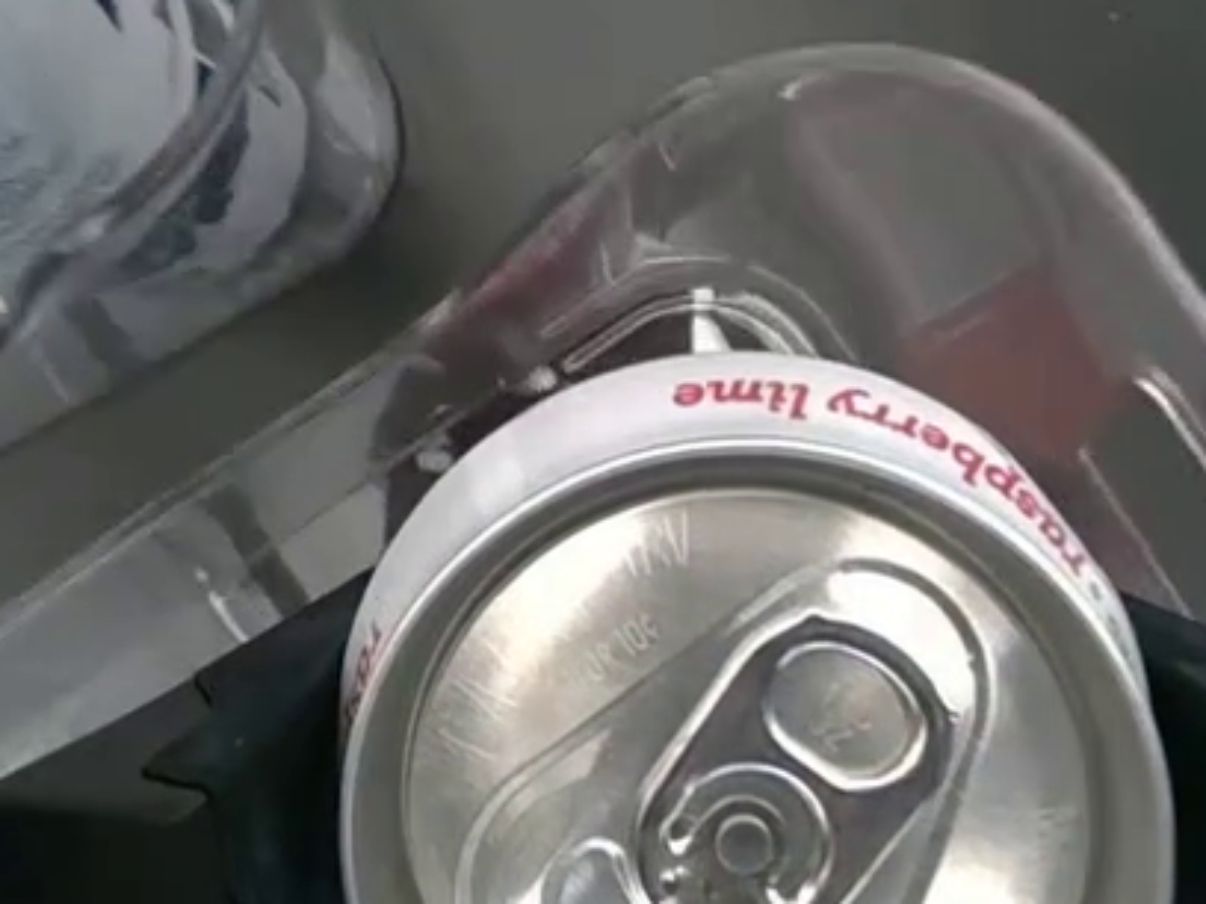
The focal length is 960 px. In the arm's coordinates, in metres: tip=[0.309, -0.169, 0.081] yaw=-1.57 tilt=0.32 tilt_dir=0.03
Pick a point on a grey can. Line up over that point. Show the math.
Grey can: pixel (746, 710)
Spot straight below the gripper: (707, 590)
Error right in the picture: about 0.000 m
Error up in the picture: about -0.001 m
Picture right, in the arm's axes = (cos(yaw), sin(yaw)) = (cos(-1.57), sin(-1.57)) = (0.001, -1.000)
Picture up, in the arm's axes = (-sin(yaw), cos(yaw)) = (1.000, 0.001)
Move = error right * picture right + error up * picture up = 0.000 * (0.001, -1.000) + (-0.001) * (1.000, 0.001) = (-0.001, 0.000) m
Target = tip + move = (0.309, -0.169) + (-0.001, 0.000) = (0.308, -0.169) m
Distance to move = sqrt((-0.001)^2 + 0.000^2) = 0.001 m
Lined up before the move (within 0.02 m)? 0.001 < 0.02, so yes
